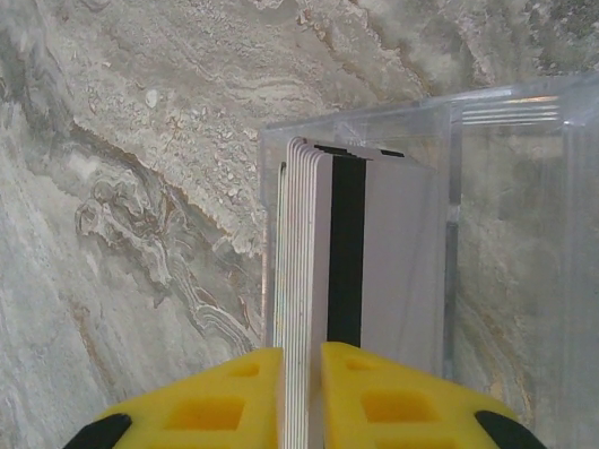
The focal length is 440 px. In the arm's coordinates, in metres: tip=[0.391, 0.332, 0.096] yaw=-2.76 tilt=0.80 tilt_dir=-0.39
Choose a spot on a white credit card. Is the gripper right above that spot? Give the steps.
White credit card: at (359, 245)
Where the gripper would land: (310, 362)
Error right in the image ≈ 0.007 m
Error up in the image ≈ 0.024 m
Image right, in the arm's axes = (cos(yaw), sin(yaw)) = (cos(-2.76), sin(-2.76)) = (-0.928, -0.372)
Image up, in the arm's axes = (-sin(yaw), cos(yaw)) = (0.372, -0.928)
Move = error right * image right + error up * image up = 0.007 * (-0.928, -0.372) + 0.024 * (0.372, -0.928) = (0.002, -0.025) m
Target = tip + move = (0.391, 0.332) + (0.002, -0.025) = (0.393, 0.307) m
Length of the move = sqrt(0.002^2 + (-0.025)^2) = 0.025 m
Lined up (within 0.02 m)? 0.025 >= 0.02, so no
